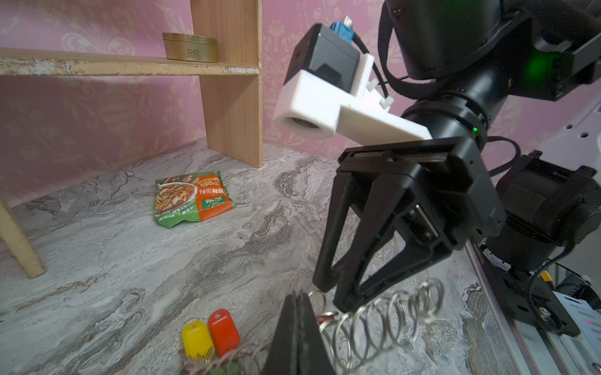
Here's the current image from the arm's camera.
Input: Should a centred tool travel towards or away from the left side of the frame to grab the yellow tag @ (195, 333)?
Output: towards
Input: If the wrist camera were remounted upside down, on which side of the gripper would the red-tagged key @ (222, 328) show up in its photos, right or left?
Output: right
